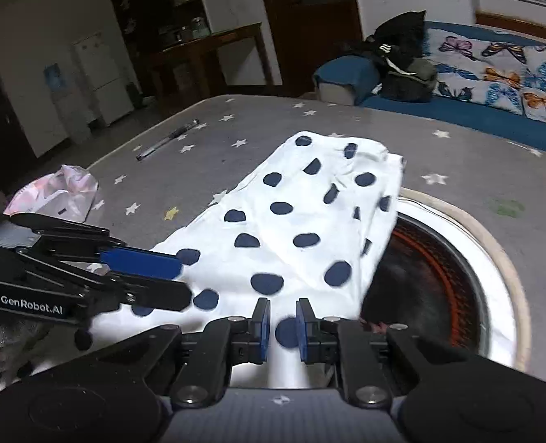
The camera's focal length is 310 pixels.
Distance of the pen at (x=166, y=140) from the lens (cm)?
53.0 cm
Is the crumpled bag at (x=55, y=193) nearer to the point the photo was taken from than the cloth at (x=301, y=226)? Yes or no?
no
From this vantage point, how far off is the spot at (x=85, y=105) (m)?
3.571 m
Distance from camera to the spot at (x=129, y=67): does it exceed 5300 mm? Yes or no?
no
